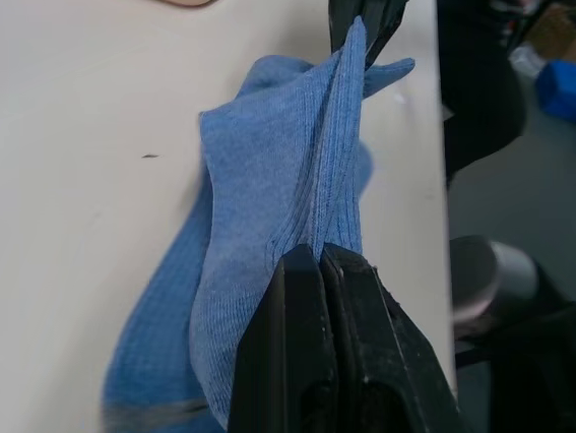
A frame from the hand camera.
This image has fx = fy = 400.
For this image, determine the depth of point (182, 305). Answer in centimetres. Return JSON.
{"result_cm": 15}

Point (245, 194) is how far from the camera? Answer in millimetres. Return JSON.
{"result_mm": 153}

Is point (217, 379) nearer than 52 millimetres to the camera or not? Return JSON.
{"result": false}

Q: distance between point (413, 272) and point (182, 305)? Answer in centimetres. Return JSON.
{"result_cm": 11}

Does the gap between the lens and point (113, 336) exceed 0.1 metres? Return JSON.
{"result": true}

